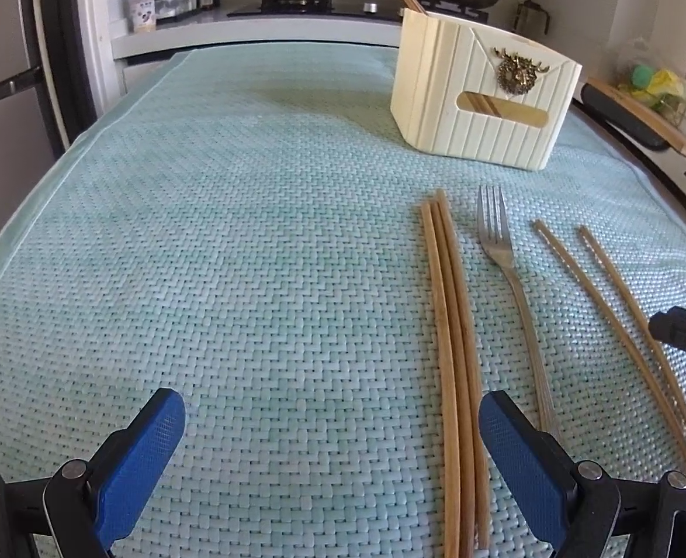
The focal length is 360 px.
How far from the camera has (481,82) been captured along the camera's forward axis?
0.256m

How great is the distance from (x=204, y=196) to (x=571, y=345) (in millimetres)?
258

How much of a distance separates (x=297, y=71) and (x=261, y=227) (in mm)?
371

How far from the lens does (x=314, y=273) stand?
19.8 centimetres

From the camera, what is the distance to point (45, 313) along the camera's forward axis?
6.21 inches

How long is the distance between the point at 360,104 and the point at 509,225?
0.771 ft

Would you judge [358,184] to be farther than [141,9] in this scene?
No

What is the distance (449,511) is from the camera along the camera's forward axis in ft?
0.374

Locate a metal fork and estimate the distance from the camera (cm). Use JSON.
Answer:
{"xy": [514, 290], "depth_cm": 20.0}

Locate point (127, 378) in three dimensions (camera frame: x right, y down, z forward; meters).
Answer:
(-0.100, 0.046, 0.142)

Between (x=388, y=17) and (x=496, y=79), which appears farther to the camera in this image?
(x=388, y=17)

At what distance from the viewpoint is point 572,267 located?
0.225 metres

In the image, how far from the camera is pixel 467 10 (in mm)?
760

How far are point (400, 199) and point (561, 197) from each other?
0.555ft

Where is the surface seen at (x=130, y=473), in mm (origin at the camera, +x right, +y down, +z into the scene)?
(-52, 48, 69)

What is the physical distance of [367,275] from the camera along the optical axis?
0.201 meters

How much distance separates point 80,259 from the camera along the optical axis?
0.622ft

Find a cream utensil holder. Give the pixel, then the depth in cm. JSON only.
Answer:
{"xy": [485, 97], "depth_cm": 26.8}

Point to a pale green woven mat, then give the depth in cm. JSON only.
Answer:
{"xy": [216, 284], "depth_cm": 18.7}
